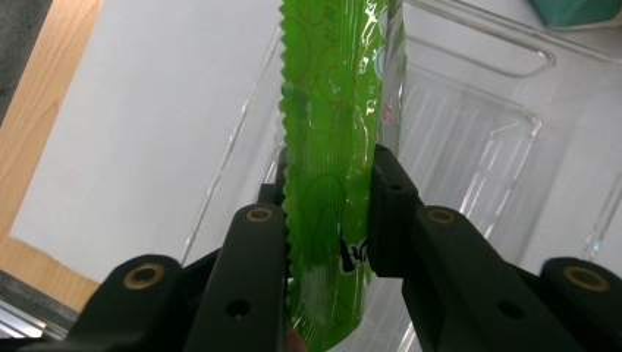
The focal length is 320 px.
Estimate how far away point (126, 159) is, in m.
0.23
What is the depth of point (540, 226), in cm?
19.7
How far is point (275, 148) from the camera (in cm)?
21.6
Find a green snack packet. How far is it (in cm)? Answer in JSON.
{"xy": [333, 35], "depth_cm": 8.3}
